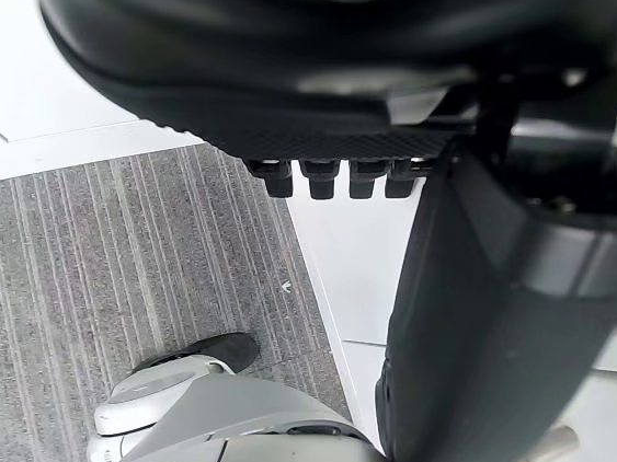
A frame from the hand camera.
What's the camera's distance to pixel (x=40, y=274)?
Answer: 60.3 cm
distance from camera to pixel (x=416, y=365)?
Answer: 6.2 cm
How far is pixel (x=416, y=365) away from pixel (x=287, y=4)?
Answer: 6.2 cm
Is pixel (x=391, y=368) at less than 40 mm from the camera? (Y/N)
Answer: N
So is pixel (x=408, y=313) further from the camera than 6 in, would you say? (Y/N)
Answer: N
